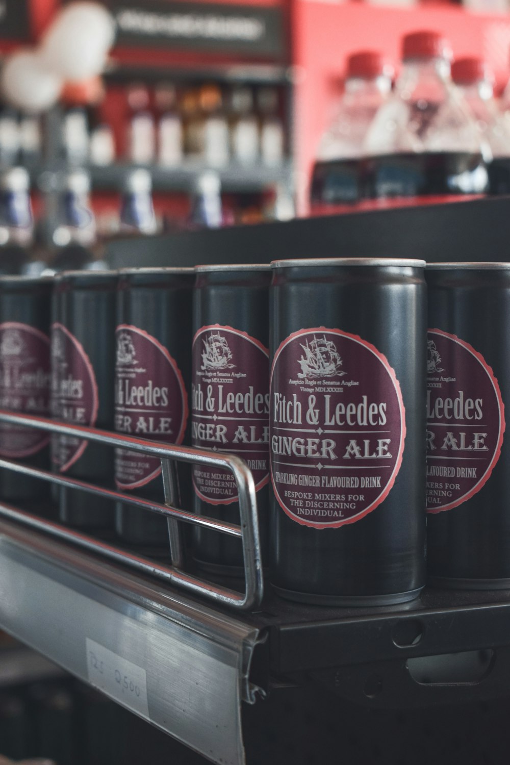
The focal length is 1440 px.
The depth at the black can at <349, 429> is twenty inches.
In the real scene, the can lid at <350, 262> and the black can at <349, 429> are separated by two inches, point to point.
Pixel <81, 453> sits twenty-five inches from the camera.
